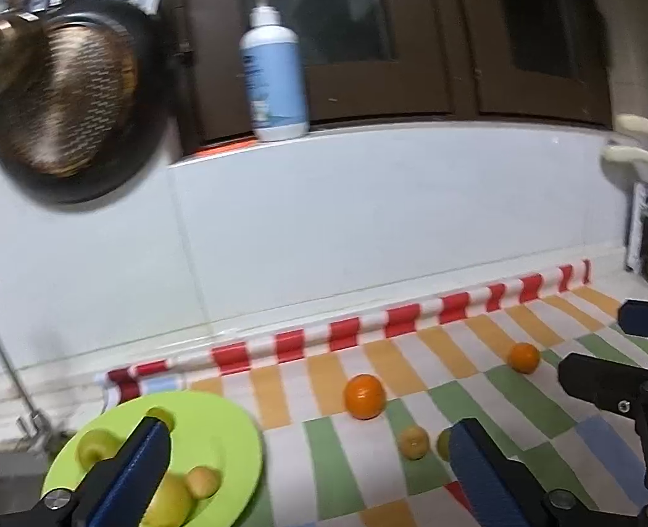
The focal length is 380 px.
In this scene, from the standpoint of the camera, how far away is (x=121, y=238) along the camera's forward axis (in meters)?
0.376

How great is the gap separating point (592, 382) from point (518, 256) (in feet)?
1.420

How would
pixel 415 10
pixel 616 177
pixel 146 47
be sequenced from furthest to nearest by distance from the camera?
pixel 616 177 > pixel 415 10 > pixel 146 47

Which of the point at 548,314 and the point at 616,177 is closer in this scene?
the point at 548,314

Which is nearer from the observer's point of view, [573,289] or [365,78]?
[365,78]

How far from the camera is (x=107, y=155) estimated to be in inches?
12.44

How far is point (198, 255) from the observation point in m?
0.403

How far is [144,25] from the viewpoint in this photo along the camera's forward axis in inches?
11.47

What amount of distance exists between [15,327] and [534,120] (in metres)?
0.810

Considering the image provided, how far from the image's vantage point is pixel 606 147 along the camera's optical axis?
485mm

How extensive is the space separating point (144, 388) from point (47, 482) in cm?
17.9

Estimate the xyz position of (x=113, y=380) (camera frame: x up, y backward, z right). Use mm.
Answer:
(-135, -394, -256)

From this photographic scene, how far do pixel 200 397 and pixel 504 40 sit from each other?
2.119 ft

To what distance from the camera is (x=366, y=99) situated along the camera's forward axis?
46.2cm

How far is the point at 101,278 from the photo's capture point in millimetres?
382

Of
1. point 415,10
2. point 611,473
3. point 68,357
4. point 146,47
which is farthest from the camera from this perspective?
point 415,10

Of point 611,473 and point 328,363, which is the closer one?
point 611,473

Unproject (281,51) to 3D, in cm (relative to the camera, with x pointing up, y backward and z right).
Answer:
(23.0, -36.3, -4.2)

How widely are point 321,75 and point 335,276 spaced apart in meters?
0.256

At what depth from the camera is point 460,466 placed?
3.70 inches

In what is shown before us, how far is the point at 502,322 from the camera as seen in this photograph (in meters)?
0.456

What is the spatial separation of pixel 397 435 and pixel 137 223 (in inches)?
13.39

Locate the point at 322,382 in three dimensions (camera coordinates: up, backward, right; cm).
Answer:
(-12.7, -39.3, -0.1)
